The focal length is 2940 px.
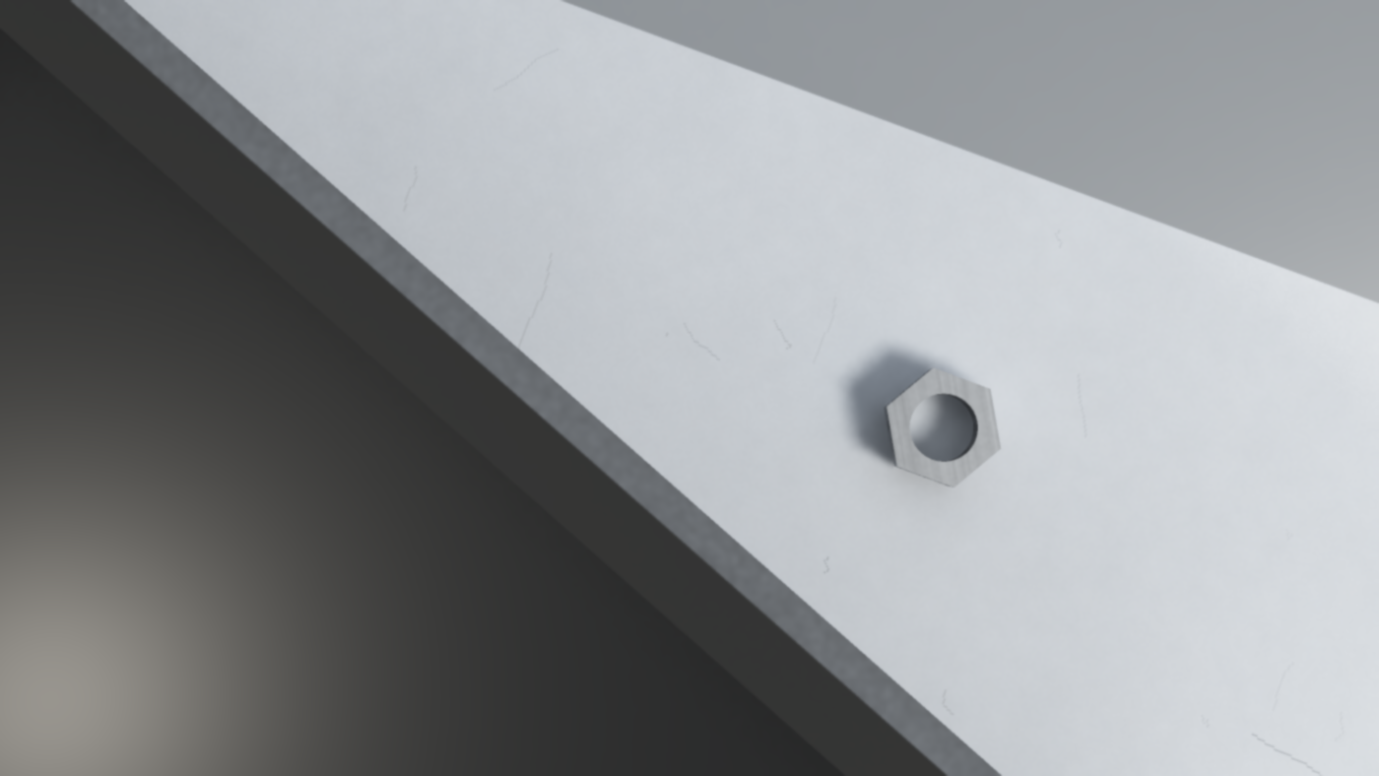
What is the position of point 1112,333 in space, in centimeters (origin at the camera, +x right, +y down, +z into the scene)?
(6.6, -0.8, 45.5)

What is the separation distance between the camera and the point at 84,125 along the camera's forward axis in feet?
1.491

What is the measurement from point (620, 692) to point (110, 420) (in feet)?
0.293

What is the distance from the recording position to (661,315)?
0.456 meters

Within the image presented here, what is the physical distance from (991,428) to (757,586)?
11.2 centimetres

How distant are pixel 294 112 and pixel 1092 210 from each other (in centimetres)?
12.5

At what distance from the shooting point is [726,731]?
17.77 inches

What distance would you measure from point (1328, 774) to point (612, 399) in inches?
4.92

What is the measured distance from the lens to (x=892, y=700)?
359 mm

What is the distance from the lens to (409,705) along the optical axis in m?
0.452

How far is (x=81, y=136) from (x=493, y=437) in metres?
0.190

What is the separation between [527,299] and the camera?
17.96 inches

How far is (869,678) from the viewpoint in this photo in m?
0.365

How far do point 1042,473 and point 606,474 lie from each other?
0.592ft

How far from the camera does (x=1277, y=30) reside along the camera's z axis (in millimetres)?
1318

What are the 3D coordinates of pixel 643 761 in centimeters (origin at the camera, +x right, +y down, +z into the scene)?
(-0.7, 5.7, 45.1)

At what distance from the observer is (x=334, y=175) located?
1.499 ft

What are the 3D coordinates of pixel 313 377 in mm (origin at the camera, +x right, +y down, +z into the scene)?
(-58, -2, 453)
